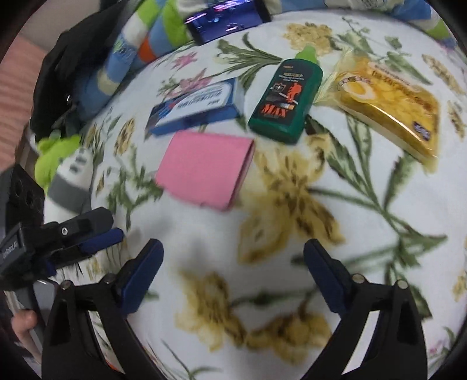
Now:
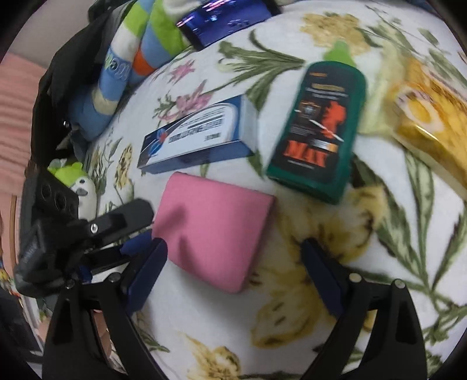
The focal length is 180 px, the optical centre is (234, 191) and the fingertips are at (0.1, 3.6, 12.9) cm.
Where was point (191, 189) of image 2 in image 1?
[192, 141]
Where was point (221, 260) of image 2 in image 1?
[213, 185]
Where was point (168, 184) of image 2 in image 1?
[172, 140]
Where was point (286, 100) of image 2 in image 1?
[265, 83]
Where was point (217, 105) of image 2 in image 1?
[217, 83]
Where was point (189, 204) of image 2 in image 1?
[189, 151]
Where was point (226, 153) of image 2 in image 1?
[220, 115]
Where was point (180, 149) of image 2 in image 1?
[187, 112]
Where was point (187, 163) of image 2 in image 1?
[190, 124]
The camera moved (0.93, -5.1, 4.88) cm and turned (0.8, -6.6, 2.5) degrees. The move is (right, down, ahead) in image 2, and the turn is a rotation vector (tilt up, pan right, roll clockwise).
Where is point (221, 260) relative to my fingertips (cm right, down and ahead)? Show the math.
In image 1: (213, 185)
Lens distortion: small
Corrected for the turn = (213, 185) rotated by (-0.8, 6.6, -2.5) degrees = (234, 188)
Shift in y = 188 - 260 = -72 px
Pixels from centre = 188 - 191 = -3 px
Depth = (focal length × move down - pixels from centre × move ahead) / shift = (180 × (-5.1) - (-3) × 4.88) / (-72) = (-918 - (-14.64)) / (-72) = -903.36 / (-72) = 12.5 cm
Right of the camera ≈ -0.9 cm
Down from the camera ≈ 5.1 cm
From the fingertips = (right, down, depth) - fingertips = (-0.9, 5.1, 12.5) - (0.1, 3.6, 12.9) = (-1.0, 1.5, -0.4) cm
Would the fingertips close on that exact spot? maybe
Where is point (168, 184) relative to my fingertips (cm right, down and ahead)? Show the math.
In image 1: (172, 140)
Lens distortion: too large to triangulate
Depth ≈ 16.0 cm
Right of the camera ≈ -6.2 cm
Down from the camera ≈ -0.6 cm
From the fingertips = (right, down, depth) - fingertips = (-6.2, -0.6, 16.0) - (0.1, 3.6, 12.9) = (-6.3, -4.2, 3.1) cm
Would the fingertips close on that exact spot? no
